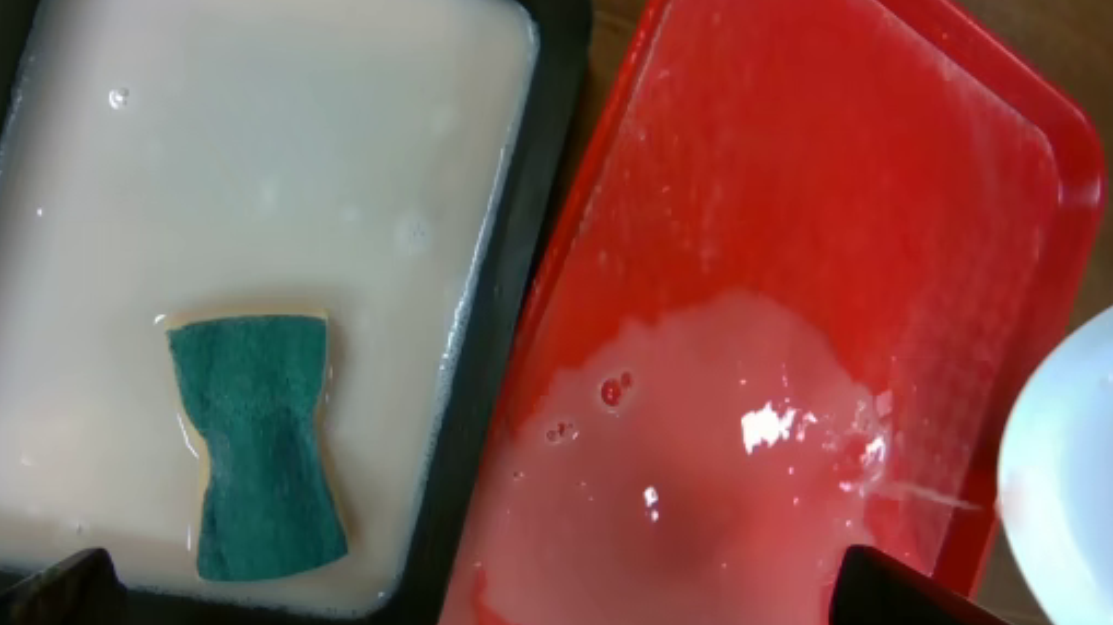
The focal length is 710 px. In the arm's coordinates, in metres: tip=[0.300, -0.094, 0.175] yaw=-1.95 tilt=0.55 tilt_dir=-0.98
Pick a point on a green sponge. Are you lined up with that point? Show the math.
Green sponge: pixel (248, 357)
Where the gripper would land: (321, 419)
Error right in the picture ≈ -0.026 m
Error up in the picture ≈ 0.024 m
Picture right, in the arm's axes = (cos(yaw), sin(yaw)) = (cos(-1.95), sin(-1.95)) = (-0.370, -0.929)
Picture up, in the arm's axes = (-sin(yaw), cos(yaw)) = (0.929, -0.370)
Move = error right × picture right + error up × picture up = -0.026 × (-0.370, -0.929) + 0.024 × (0.929, -0.370) = (0.032, 0.015) m
Goal = tip + move = (0.300, -0.094) + (0.032, 0.015) = (0.332, -0.079) m
Distance to move = √(0.032² + 0.015²) = 0.035 m
Lined up (within 0.02 m)? 0.035 ≥ 0.02, so no
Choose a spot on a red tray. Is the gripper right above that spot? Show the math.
Red tray: pixel (821, 103)
Where the gripper would land: (321, 419)
Error right in the picture ≈ 0.238 m
Error up in the picture ≈ 0.145 m
Picture right, in the arm's axes = (cos(yaw), sin(yaw)) = (cos(-1.95), sin(-1.95)) = (-0.370, -0.929)
Picture up, in the arm's axes = (-sin(yaw), cos(yaw)) = (0.929, -0.370)
Move = error right × picture right + error up × picture up = 0.238 × (-0.370, -0.929) + 0.145 × (0.929, -0.370) = (0.047, -0.275) m
Goal = tip + move = (0.300, -0.094) + (0.047, -0.275) = (0.347, -0.369) m
Distance to move = √(0.047² + (-0.275)²) = 0.279 m
Lined up (within 0.02 m)? 0.279 ≥ 0.02, so no
